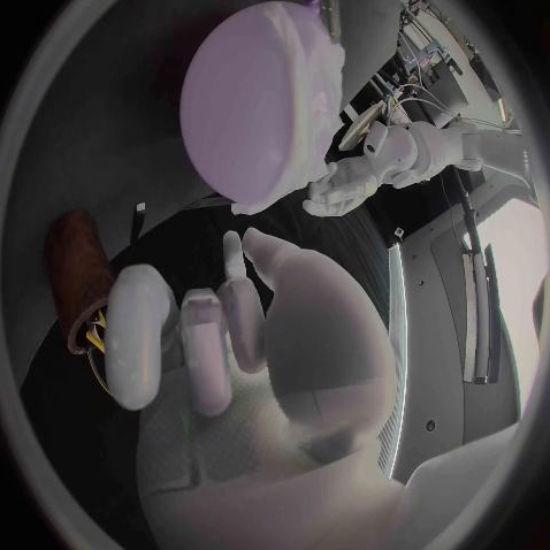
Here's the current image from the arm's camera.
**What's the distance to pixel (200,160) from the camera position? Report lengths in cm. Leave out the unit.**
11.9

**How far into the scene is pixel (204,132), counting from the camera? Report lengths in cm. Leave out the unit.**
10.1

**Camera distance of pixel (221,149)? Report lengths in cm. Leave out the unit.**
10.8

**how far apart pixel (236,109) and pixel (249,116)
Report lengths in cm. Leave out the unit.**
1.0

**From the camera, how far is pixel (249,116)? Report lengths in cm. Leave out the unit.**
8.7

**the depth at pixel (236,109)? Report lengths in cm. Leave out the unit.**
8.5

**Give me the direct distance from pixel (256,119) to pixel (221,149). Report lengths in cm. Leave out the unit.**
3.7

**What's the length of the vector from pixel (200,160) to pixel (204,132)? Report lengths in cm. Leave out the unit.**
2.3

